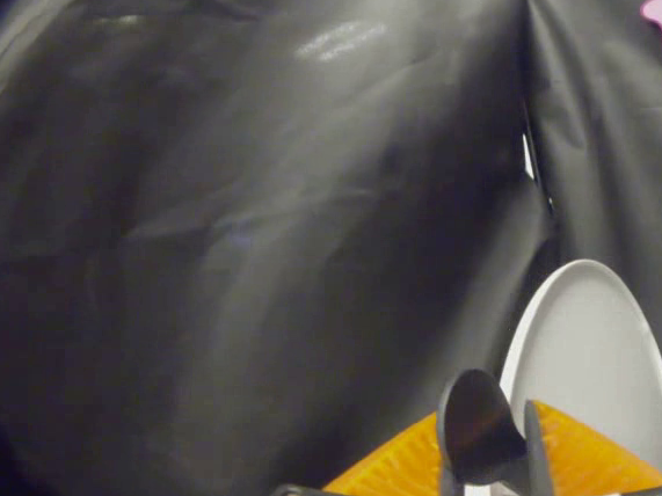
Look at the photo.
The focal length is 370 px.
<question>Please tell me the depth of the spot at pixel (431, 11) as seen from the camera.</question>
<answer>15.6 inches.</answer>
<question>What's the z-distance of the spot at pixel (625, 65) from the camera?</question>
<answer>14.6 inches.</answer>
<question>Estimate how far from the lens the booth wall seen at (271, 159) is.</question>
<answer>13.2 inches.</answer>
